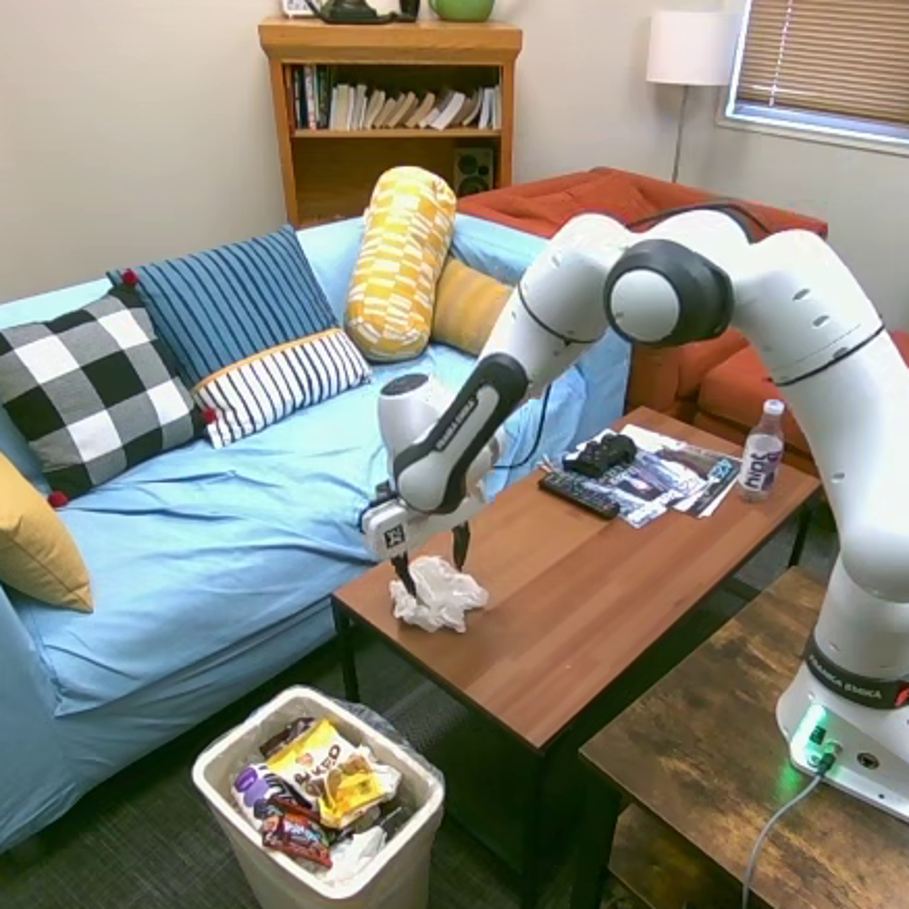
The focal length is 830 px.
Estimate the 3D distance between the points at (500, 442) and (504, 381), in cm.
18.5
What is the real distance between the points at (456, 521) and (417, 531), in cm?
6.9
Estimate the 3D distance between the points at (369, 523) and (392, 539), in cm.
4.4
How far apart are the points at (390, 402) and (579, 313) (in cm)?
32.1
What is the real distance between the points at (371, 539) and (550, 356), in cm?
41.1
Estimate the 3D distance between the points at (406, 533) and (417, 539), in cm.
2.4
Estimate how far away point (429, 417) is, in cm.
109.8
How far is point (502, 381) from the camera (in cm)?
92.1
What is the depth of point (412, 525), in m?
1.202
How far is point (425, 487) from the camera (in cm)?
101.5
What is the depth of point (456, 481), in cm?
100.6
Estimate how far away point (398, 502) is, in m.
1.186
